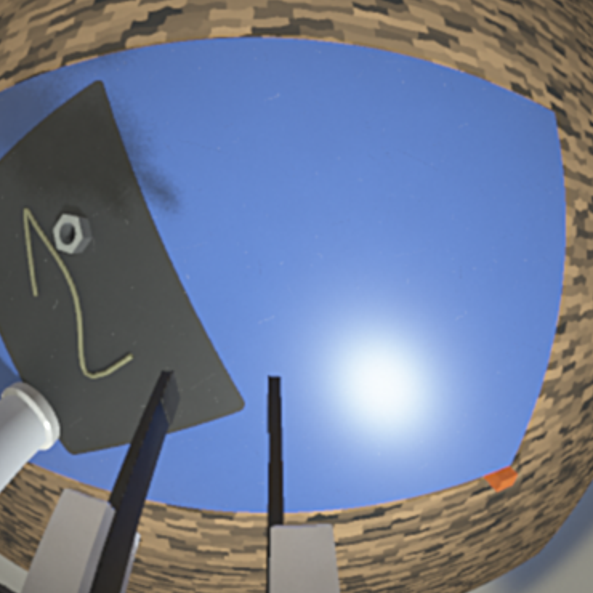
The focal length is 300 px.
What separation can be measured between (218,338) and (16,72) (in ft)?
6.401

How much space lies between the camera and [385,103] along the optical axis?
8.81 inches

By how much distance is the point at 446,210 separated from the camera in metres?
0.248

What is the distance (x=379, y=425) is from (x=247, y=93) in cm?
34.2

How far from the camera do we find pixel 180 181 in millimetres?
221

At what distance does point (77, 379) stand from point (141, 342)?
0.099 metres

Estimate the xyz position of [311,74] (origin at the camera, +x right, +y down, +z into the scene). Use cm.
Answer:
(1.8, -19.6, 21.3)

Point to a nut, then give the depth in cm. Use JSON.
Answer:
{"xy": [64, 231], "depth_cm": 20.8}

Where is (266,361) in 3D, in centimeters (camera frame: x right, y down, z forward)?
(-2.6, 5.8, 25.8)

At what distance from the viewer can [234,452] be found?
275 mm

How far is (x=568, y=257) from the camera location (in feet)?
4.096

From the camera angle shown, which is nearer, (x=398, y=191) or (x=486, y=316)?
(x=398, y=191)

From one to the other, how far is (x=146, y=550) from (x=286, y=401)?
7.568 ft

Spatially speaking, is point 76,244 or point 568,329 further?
point 568,329

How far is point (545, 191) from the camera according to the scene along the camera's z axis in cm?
25.7

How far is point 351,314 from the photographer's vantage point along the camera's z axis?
25.7 centimetres

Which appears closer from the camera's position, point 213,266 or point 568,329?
point 213,266

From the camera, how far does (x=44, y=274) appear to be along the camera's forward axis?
221mm
